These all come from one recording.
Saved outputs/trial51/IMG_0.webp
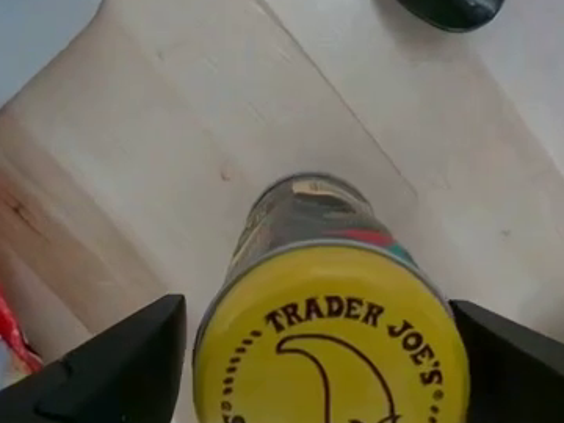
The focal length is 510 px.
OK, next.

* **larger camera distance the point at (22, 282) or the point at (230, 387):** the point at (22, 282)
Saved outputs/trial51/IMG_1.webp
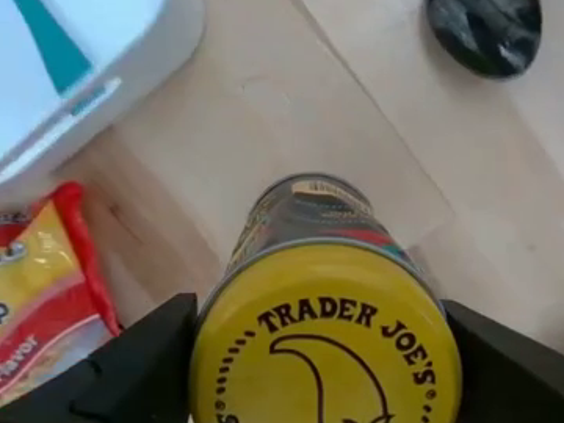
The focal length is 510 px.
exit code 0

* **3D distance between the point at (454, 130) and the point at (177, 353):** 0.166 meters
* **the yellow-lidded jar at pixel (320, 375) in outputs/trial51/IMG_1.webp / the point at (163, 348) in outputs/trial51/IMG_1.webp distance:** 0.026 meters
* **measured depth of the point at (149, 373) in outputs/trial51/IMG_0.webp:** 0.080 meters
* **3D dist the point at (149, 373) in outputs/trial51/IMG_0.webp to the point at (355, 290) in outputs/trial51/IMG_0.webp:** 0.035 meters
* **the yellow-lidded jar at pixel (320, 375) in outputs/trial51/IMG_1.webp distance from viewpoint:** 0.082 meters
